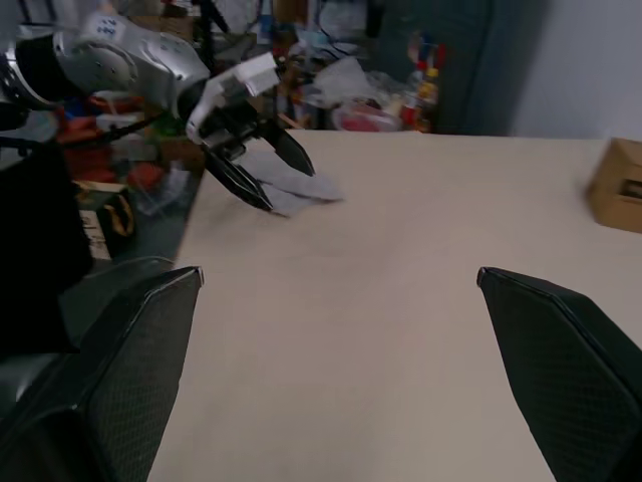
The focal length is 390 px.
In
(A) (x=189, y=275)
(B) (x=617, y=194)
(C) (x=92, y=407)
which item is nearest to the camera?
(C) (x=92, y=407)

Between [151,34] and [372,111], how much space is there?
0.879 metres

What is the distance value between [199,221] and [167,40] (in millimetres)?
199

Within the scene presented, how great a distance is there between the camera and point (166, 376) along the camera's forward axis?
0.261 feet

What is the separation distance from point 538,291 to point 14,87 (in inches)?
18.30

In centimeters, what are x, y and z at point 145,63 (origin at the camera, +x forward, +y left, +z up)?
(35.7, 16.1, 16.2)

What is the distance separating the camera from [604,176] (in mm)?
550

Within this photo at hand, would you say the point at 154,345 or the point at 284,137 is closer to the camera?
the point at 154,345

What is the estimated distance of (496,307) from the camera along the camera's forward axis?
97 millimetres

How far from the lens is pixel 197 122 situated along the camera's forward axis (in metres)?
0.349

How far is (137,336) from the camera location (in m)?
0.068

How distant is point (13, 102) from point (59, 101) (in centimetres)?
3.8

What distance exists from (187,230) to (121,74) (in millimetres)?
176

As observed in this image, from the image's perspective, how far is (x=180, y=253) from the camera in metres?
0.426

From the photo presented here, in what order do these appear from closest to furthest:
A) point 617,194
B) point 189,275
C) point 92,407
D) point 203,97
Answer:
point 92,407
point 189,275
point 203,97
point 617,194

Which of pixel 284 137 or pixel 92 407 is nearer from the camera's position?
pixel 92 407

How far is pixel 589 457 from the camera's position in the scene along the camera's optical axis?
6.3 cm

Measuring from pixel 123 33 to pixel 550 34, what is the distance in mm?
942

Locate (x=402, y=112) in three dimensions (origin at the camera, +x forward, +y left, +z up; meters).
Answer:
(1.192, -0.251, 0.386)

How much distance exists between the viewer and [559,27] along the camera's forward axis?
2.873 ft

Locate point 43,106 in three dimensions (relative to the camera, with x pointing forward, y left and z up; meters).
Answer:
(0.386, 0.277, 0.133)

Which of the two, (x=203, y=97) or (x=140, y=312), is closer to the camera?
(x=140, y=312)

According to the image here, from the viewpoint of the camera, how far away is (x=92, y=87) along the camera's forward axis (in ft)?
1.241
